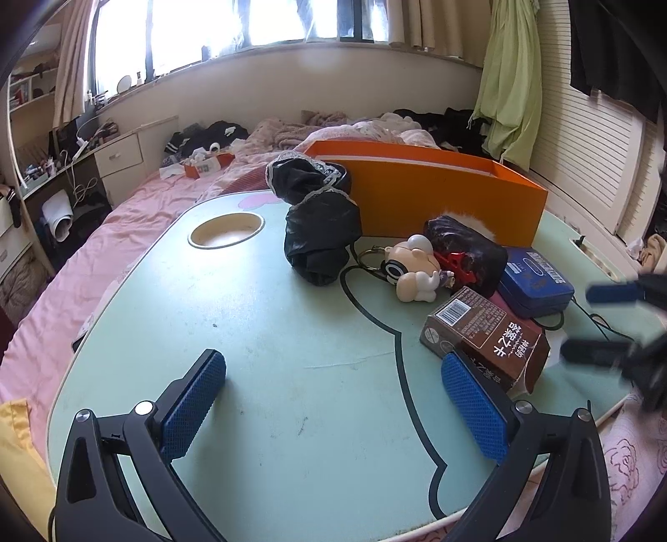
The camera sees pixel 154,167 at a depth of 40.4 inches.
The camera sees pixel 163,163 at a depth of 42.4 inches.
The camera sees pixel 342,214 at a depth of 5.8 inches.
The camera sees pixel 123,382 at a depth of 3.9 inches.
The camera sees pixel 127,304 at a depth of 5.8 inches.
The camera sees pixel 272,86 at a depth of 42.3 inches.
